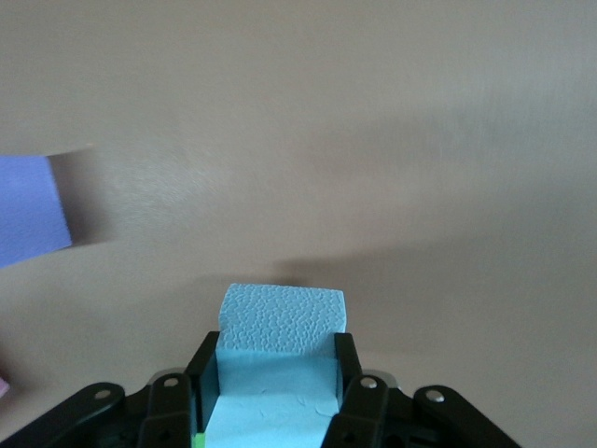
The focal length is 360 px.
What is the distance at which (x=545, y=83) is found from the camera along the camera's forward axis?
0.694 feet

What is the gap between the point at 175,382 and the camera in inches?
4.55

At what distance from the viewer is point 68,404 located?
103 millimetres

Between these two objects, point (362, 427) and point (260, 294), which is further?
point (260, 294)

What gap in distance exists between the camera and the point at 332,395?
14.7 cm

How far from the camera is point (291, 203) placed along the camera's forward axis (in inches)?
9.10

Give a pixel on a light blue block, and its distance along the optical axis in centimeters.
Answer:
(281,322), 16.0 centimeters

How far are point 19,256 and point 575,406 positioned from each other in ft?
1.199

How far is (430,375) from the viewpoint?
24.8 centimetres

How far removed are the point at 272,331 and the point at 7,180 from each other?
0.571ft

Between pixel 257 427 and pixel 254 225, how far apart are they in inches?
4.73

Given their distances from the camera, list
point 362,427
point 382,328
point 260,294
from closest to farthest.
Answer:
point 362,427 < point 260,294 < point 382,328

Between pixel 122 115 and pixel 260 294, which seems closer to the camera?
pixel 260 294

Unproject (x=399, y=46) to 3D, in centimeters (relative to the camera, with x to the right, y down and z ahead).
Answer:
(5.8, -10.7, 21.2)

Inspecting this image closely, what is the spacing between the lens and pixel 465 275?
234 millimetres

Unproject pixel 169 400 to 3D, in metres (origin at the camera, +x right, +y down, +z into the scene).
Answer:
(-0.038, 0.050, 0.105)

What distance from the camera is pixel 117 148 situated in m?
0.230

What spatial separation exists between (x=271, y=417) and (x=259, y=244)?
0.111 m
